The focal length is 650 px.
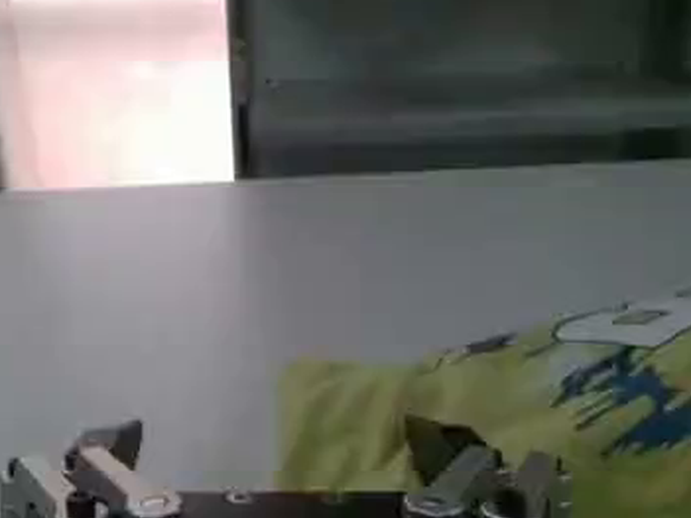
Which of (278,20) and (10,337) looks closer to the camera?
(10,337)

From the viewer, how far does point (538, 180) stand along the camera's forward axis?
1.998 feet

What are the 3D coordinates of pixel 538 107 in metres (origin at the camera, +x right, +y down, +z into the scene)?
(0.338, -0.271, 1.243)

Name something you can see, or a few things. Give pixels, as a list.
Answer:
- T-shirt [630,416]

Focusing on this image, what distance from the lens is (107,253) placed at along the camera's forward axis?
1.453 ft

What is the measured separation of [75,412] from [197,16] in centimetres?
148.1

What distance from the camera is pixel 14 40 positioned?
1542 mm

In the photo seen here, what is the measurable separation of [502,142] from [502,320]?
1233 mm

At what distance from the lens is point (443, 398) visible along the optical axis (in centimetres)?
28.7

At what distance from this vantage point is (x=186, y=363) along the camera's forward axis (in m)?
0.314

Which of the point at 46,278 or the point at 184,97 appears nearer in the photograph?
the point at 46,278

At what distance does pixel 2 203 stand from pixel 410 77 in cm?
111.8

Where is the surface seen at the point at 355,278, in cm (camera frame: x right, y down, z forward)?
(0.4, 1.2, 41.0)

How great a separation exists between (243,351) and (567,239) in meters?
0.260

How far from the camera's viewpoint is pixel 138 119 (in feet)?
5.427

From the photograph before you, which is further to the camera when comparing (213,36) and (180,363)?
(213,36)

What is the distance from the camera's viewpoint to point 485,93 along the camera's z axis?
1348mm

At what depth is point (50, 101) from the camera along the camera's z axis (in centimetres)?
161.0
